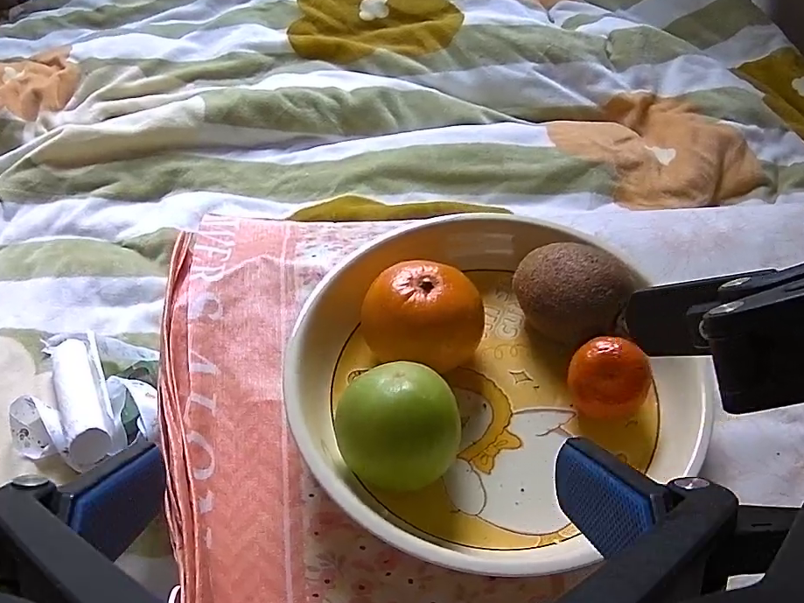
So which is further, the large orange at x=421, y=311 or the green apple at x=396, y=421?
The large orange
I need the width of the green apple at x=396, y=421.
0.049 m
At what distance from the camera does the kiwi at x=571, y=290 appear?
0.299 m
